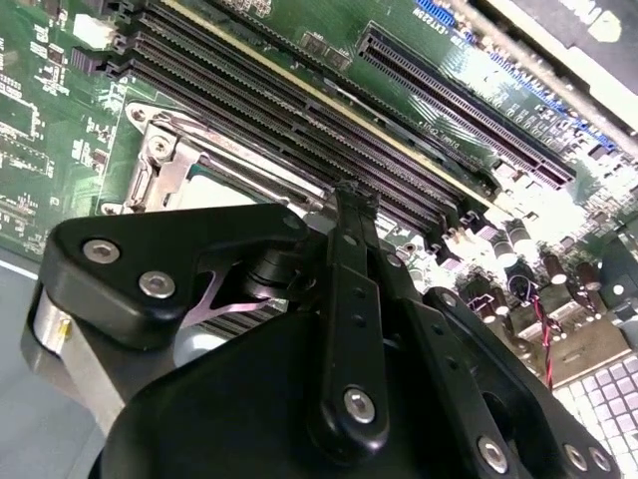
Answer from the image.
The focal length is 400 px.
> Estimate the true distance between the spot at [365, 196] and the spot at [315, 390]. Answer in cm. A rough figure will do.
The straight-line distance between the spot at [365, 196] and the spot at [315, 390] is 10 cm.
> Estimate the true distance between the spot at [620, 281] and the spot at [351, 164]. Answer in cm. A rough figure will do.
The straight-line distance between the spot at [620, 281] and the spot at [351, 164] is 12 cm.
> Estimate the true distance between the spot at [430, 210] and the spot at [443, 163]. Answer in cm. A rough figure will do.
The straight-line distance between the spot at [430, 210] and the spot at [443, 163] is 2 cm.
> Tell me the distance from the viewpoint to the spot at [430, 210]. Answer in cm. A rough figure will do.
From the lens, the spot at [430, 210] is about 16 cm away.
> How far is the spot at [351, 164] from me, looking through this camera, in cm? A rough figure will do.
The spot at [351, 164] sits 15 cm from the camera.
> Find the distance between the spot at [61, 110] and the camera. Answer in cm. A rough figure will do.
The spot at [61, 110] sits 15 cm from the camera.
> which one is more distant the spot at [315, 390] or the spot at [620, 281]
For the spot at [315, 390] versus the spot at [620, 281], the deeper object is the spot at [620, 281].
